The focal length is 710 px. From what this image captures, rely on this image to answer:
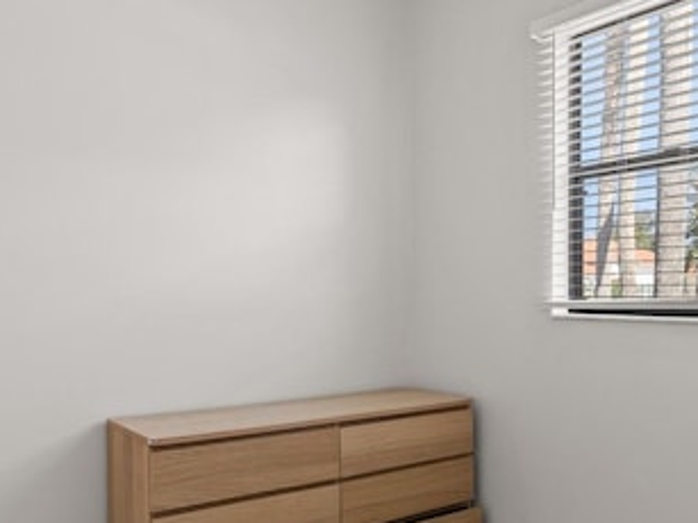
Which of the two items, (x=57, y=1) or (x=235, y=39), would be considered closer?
(x=57, y=1)

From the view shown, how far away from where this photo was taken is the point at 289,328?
2947 millimetres

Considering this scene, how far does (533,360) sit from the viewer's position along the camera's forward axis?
2.80 meters

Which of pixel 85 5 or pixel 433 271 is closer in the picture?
pixel 85 5

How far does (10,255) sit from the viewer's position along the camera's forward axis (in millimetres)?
2251

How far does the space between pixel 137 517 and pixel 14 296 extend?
813 millimetres

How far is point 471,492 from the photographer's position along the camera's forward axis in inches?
115

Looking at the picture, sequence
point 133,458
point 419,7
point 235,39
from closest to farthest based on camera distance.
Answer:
point 133,458
point 235,39
point 419,7

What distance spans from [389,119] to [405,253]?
62 centimetres

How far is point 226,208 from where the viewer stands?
277cm

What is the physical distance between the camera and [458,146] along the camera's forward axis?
3162 millimetres

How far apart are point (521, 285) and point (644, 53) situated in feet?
3.02

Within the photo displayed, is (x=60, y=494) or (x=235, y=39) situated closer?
(x=60, y=494)

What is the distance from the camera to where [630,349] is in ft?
8.17

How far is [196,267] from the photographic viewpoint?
2674mm

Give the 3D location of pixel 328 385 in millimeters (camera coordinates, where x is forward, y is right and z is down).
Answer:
(3061, -94, 541)

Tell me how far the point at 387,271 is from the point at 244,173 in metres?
0.86

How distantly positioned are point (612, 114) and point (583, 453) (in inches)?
48.2

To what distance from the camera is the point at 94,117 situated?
2.45m

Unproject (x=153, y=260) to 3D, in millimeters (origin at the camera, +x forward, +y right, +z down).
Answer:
(2563, -717, -1)

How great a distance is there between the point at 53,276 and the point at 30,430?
516 mm

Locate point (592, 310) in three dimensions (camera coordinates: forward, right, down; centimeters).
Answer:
(264, 88, 18)

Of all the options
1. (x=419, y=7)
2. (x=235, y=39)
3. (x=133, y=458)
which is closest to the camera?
(x=133, y=458)
